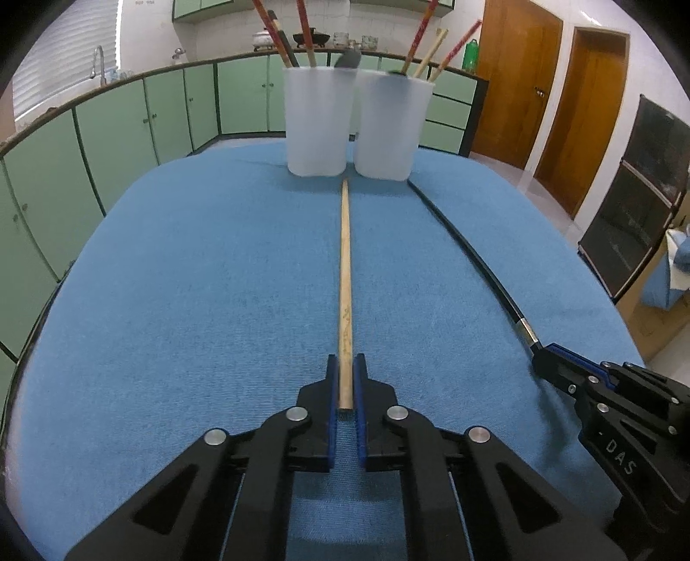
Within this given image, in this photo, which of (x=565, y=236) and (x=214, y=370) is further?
(x=565, y=236)

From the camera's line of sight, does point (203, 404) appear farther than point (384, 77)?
No

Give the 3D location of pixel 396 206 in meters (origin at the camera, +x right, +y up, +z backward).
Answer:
(0.050, 0.083, -0.239)

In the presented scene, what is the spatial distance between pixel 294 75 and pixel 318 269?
7.19 inches

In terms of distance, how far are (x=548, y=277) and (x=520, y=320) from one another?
0.312ft

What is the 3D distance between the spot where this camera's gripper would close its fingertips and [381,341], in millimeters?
26

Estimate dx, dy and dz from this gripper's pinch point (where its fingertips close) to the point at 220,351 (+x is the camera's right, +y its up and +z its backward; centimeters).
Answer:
(-6.7, 0.3, 0.0)

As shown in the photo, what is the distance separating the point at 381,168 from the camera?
263mm

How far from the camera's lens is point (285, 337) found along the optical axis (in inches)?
5.54

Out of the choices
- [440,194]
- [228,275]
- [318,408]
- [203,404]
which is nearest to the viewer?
[318,408]

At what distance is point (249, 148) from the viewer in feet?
1.063

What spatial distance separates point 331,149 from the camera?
24.3 cm

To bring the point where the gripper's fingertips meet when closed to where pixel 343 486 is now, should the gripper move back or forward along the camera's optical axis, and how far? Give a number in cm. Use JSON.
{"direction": "back", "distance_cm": 3.7}

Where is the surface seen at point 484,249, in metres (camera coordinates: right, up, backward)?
(0.125, 0.039, -0.211)

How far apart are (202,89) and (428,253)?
7.121 ft

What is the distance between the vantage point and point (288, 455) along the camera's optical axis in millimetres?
64

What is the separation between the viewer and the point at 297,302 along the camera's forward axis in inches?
6.17

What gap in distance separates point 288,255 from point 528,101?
293.2 cm

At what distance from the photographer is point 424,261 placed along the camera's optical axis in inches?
7.52

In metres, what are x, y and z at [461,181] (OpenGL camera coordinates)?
(0.157, 0.149, -0.307)

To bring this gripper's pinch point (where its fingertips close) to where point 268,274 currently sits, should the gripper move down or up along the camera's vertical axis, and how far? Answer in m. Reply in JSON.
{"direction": "up", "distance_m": 0.047}

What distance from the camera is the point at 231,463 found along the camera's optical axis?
0.201ft

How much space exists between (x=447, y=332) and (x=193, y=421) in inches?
5.91

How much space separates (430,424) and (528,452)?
0.316ft

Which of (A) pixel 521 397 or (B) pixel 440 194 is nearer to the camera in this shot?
(A) pixel 521 397

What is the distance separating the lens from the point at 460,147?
1715mm

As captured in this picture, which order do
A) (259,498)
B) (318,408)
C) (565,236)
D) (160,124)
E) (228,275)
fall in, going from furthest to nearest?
(565,236) > (160,124) > (228,275) > (318,408) > (259,498)
